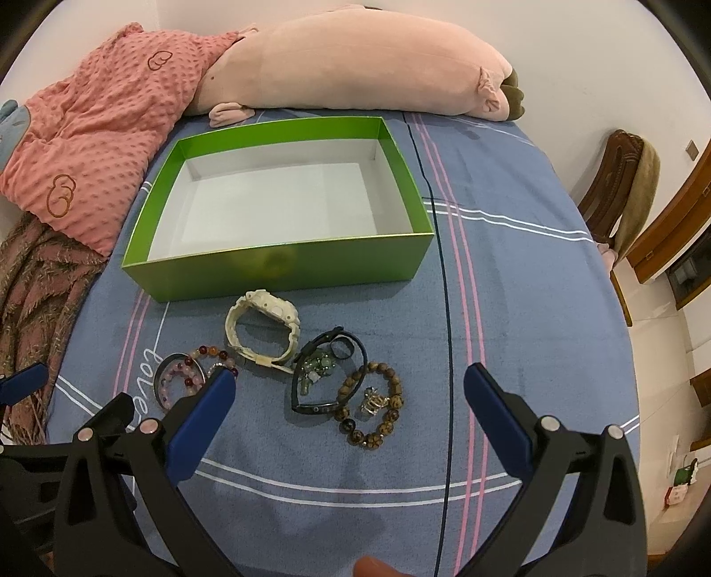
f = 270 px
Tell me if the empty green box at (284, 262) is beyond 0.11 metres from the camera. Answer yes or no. yes
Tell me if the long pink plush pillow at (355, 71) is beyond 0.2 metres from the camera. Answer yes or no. yes
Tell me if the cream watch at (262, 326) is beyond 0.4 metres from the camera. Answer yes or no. no
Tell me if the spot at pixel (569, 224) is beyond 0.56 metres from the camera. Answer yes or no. no
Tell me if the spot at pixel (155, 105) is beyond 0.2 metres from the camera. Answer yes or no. yes
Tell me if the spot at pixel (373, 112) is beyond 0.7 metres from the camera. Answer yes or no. no
